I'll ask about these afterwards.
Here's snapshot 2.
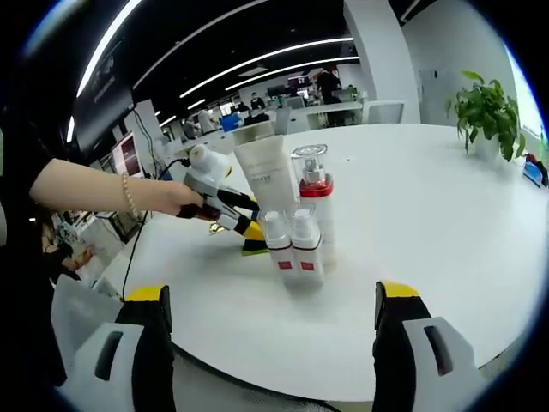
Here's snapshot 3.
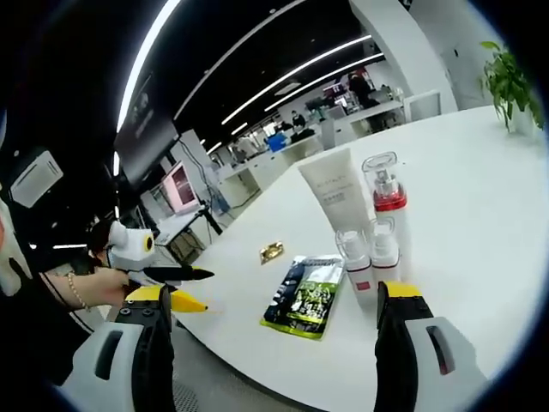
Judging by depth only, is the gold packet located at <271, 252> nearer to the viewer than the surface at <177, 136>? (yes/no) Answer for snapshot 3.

yes

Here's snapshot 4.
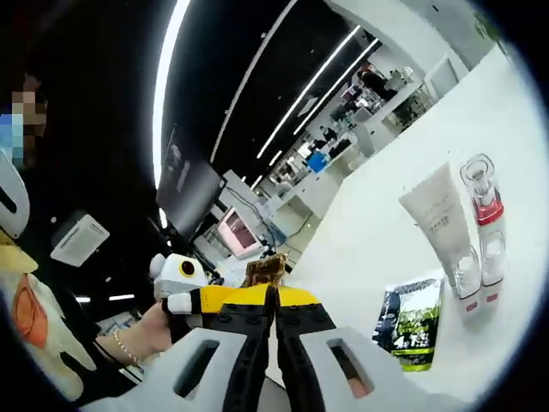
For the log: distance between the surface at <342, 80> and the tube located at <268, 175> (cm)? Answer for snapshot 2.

Around 639.2cm, point to point.

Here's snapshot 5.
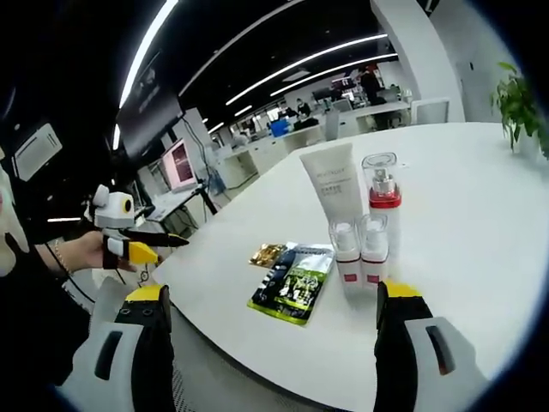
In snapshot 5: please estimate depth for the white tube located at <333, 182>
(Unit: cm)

Estimated at 19.5cm.

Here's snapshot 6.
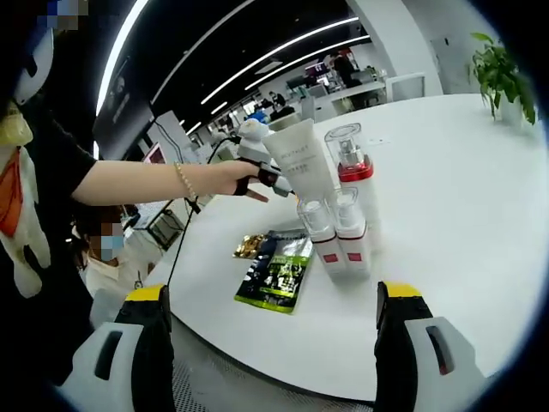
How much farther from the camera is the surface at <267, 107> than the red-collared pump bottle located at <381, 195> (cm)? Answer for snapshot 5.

By about 476.8cm.

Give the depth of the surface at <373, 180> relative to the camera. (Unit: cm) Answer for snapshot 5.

Estimated at 16.7cm.

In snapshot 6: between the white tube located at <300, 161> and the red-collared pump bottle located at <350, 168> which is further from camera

The white tube, it's more distant.

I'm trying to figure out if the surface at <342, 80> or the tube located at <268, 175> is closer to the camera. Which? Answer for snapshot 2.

The tube located at <268, 175> is closer to the camera.

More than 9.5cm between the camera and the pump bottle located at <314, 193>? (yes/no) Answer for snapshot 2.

yes

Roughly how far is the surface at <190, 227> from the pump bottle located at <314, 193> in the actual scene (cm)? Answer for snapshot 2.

The distance is about 40.0cm.

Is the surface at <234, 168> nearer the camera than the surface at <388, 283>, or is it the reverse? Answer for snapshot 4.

The surface at <388, 283>, by the look of it.

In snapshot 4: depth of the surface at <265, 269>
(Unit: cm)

Close to 13.9cm.

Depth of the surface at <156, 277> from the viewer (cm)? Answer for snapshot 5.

Depth: 48.9cm.

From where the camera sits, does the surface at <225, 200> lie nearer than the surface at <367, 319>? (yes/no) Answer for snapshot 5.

no

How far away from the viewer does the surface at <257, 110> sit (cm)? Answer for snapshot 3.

About 512.2cm.

